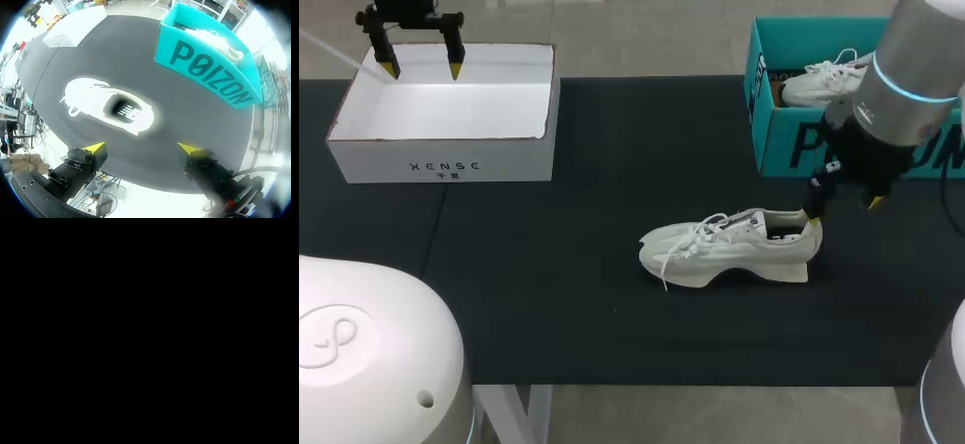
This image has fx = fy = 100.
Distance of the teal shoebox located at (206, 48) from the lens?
Approximately 158mm.
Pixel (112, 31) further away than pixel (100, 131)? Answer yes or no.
yes
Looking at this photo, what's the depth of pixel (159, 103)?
285mm or so.
